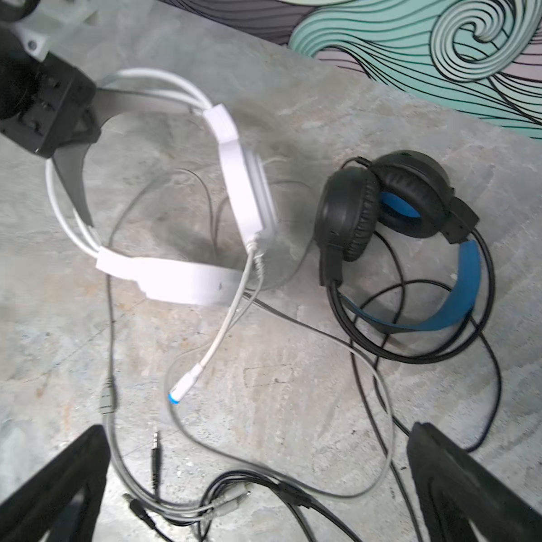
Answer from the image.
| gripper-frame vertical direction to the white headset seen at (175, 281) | down |
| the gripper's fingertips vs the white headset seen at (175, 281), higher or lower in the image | lower |
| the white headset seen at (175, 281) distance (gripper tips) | 16.4 cm |
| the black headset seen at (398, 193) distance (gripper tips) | 30.6 cm |
